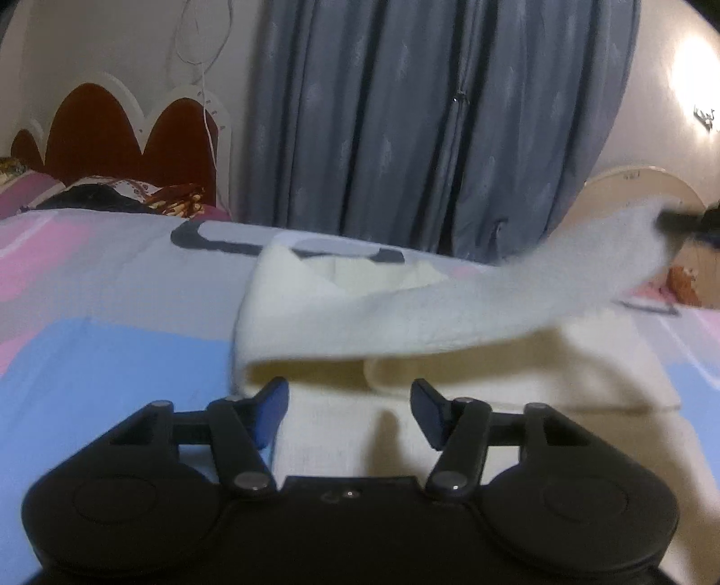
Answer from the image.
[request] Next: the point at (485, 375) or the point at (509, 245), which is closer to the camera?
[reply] Should be the point at (485, 375).
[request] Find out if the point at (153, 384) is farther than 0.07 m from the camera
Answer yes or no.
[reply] Yes.
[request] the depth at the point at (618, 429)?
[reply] 0.174 m.
